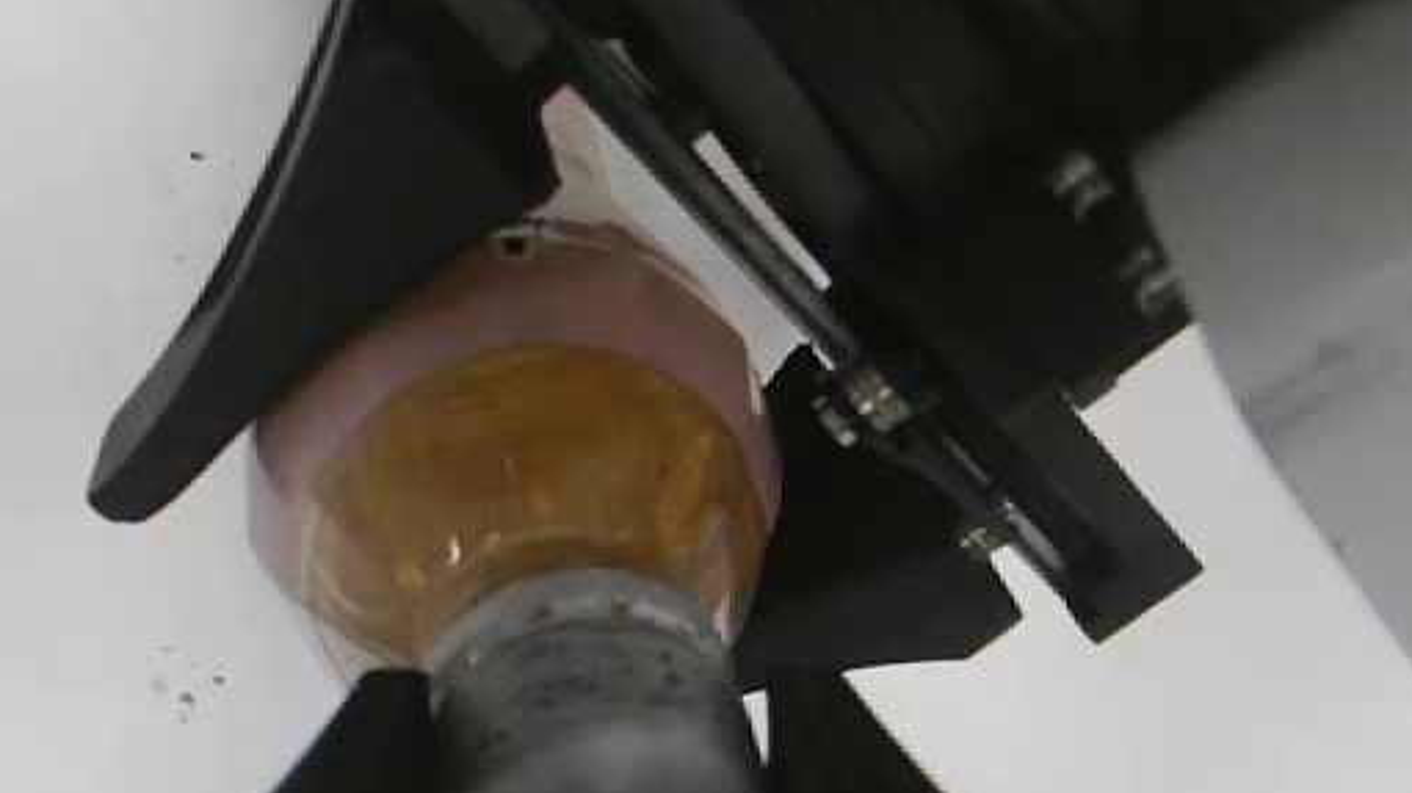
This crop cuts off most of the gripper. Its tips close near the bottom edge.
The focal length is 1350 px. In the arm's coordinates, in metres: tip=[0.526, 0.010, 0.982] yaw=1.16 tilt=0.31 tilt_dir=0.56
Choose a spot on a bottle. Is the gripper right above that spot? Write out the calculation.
Bottle: at (515, 498)
Where the gripper would land: (604, 781)
Offset right in the picture: about -0.004 m
Offset up in the picture: about 0.019 m
Picture right, in the arm's axes = (cos(yaw), sin(yaw)) = (cos(1.16), sin(1.16)) = (0.399, 0.917)
Picture up, in the arm's axes = (-sin(yaw), cos(yaw)) = (-0.917, 0.399)
Move = offset right * picture right + offset up * picture up = -0.004 * (0.399, 0.917) + 0.019 * (-0.917, 0.399) = (-0.019, 0.004) m
New position = tip + move = (0.526, 0.010) + (-0.019, 0.004) = (0.507, 0.014) m
Length of the move = sqrt((-0.019)^2 + 0.004^2) = 0.019 m
Lined up (within 0.02 m)? 0.019 < 0.02, so yes
